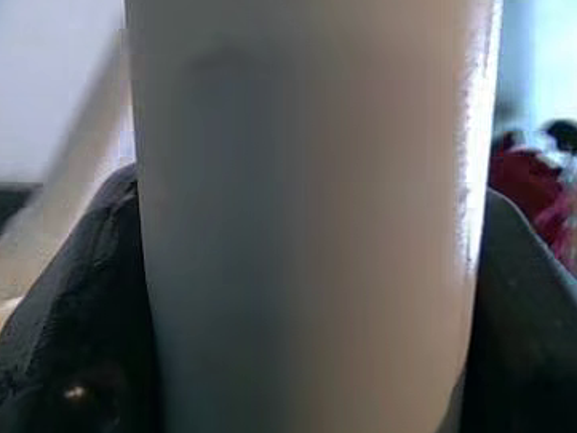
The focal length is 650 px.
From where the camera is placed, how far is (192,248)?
0.197 feet

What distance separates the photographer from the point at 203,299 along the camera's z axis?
2.39 inches

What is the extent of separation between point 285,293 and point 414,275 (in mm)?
12

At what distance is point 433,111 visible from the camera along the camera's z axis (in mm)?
58

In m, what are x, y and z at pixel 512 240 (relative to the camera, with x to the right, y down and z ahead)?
(0.023, 0.002, 0.070)

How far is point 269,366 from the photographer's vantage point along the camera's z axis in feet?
0.198

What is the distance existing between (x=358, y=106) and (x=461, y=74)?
0.034 ft

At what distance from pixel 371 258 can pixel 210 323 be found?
16 millimetres

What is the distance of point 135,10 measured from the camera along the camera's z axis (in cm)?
6.1

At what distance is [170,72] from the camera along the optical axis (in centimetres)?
5.8

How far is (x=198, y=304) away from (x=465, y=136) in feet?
0.095

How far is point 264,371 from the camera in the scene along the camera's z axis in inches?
2.38

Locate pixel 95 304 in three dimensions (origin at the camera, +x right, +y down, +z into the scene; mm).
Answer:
(-18, 8, 61)

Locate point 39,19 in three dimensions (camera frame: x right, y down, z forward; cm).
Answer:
(-17.7, -13.9, 43.7)

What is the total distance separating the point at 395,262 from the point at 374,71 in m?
0.017

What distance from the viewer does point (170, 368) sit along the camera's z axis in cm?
6.5

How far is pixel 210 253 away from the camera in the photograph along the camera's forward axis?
0.059 m
